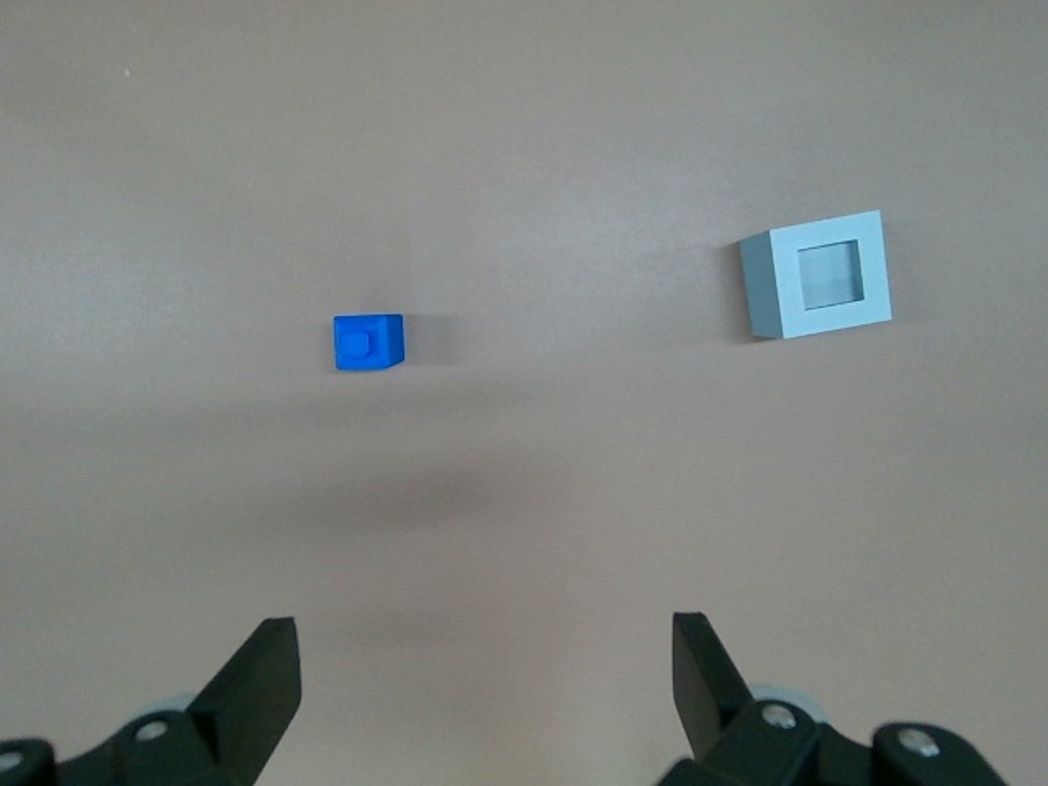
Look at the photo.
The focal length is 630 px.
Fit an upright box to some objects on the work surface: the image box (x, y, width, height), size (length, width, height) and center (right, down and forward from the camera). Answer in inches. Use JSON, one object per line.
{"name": "light blue square block", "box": [740, 211, 151, 126], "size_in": [3.9, 3.5, 3.2], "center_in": [9.7, -3.9, 21.6]}
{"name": "small blue block", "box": [334, 314, 70, 58], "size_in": [1.8, 1.8, 3.0], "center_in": [-5.3, -1.8, 22.2]}

